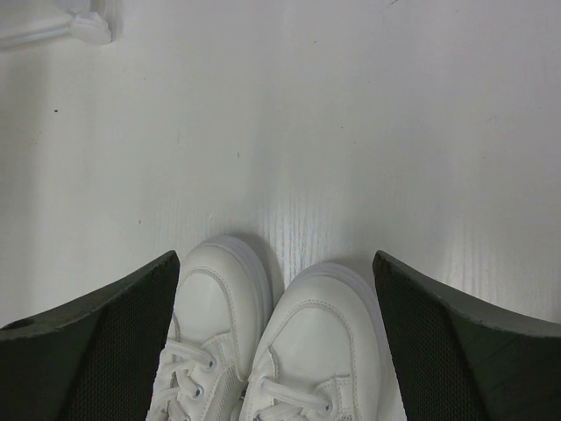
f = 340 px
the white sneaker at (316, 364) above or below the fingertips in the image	below
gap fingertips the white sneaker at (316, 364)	10 cm
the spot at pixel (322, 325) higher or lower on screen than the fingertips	lower
